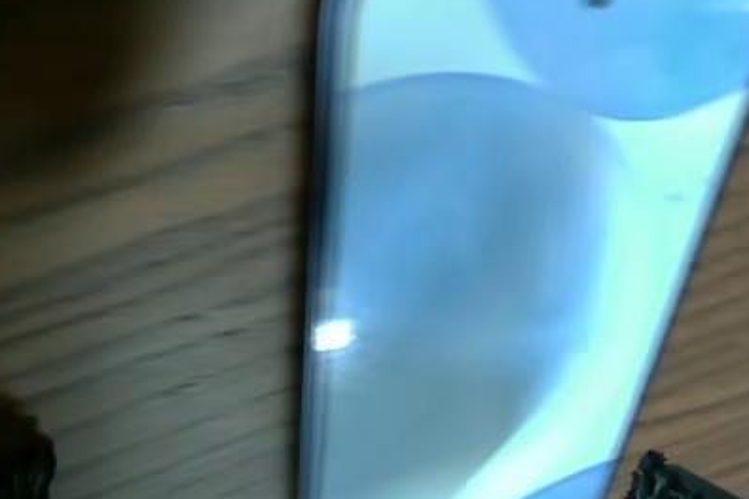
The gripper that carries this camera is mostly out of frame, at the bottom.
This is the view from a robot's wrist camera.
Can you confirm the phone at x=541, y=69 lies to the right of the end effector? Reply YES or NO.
YES
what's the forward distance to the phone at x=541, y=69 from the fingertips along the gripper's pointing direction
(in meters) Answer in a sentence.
In the pointing direction, the distance still to close between the jaws and the phone at x=541, y=69 is 0.018 m.
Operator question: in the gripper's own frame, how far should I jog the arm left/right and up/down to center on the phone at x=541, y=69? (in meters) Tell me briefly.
It's 0.028 m right and 0.060 m up.
